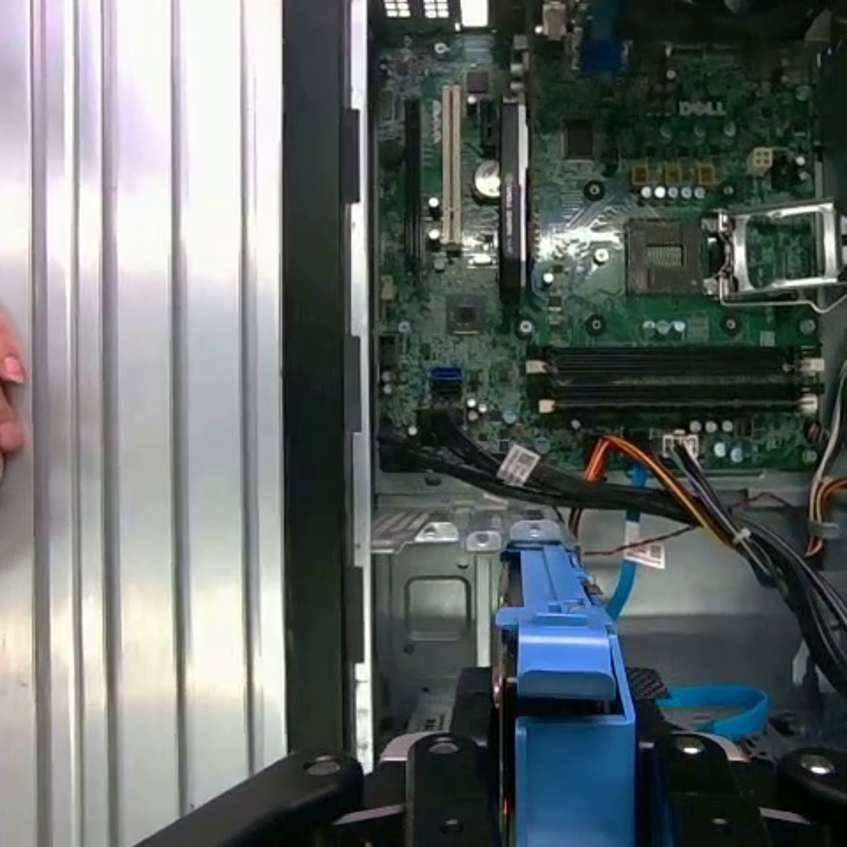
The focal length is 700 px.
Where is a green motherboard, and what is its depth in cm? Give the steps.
Location: (586, 348)
Opposite edges: (593, 439), (599, 74)
Apparent size = sqrt((599 - 593)^2 + (439 - 74)^2) = 365 px
Actual size: about 20.3 cm
Distance from the camera = focal length * actual size / apparent size = 700 * 20.3 / 365 = 38.9 cm
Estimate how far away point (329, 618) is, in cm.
22.5
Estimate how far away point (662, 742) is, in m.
0.115
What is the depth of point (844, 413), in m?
0.386
